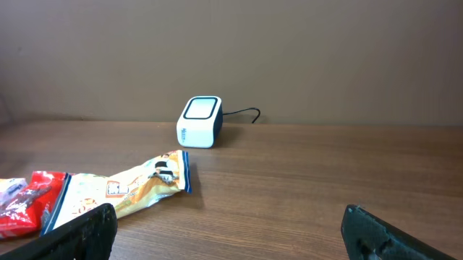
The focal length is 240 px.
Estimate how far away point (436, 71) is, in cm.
49.3
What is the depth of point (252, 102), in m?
0.62
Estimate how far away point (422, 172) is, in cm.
39.0
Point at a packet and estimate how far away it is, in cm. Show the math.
Pixel: (134, 188)
Edges: (57, 205), (189, 174)
Apparent size = √((189 − 57)² + (205 − 174)²) = 136 px
Actual size ≈ 20.4 cm
Depth = focal length × actual size ÷ apparent size = 240 × 20.4 ÷ 136 = 36.0 cm
